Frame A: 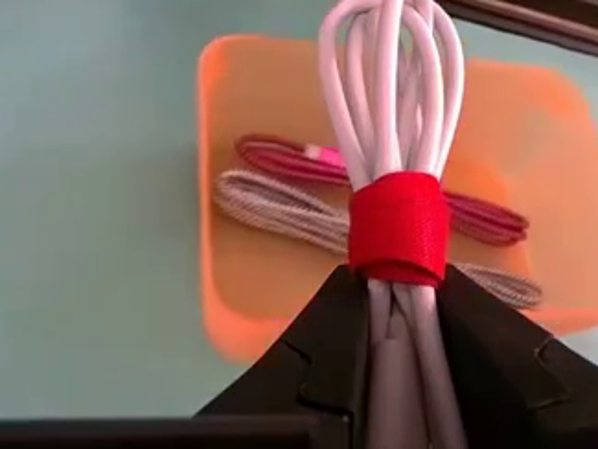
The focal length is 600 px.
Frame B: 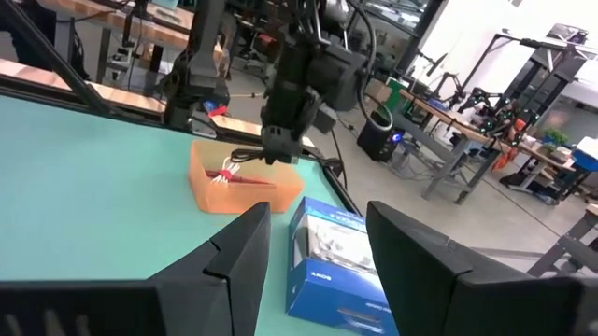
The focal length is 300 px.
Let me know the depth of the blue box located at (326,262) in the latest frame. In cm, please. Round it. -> I'd estimate 39 centimetres.
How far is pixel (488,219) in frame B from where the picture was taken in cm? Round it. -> Roughly 327 centimetres from the viewpoint.
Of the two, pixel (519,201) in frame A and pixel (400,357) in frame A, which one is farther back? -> Farther: pixel (519,201) in frame A
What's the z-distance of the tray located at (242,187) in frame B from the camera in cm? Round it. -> About 47 centimetres from the camera.
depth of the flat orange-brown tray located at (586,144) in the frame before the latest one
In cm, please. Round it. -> Close to 27 centimetres.
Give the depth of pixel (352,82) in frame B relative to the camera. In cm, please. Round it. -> About 39 centimetres.
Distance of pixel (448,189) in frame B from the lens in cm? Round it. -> About 360 centimetres from the camera.
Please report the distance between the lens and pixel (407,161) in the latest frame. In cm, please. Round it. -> About 381 centimetres.
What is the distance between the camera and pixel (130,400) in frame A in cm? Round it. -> About 23 centimetres.
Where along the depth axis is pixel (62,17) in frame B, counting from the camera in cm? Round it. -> I'd estimate 125 centimetres.
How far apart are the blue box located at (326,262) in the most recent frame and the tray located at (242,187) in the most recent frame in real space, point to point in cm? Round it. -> Best guess: 17 centimetres.
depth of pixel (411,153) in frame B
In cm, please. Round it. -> 361 centimetres.
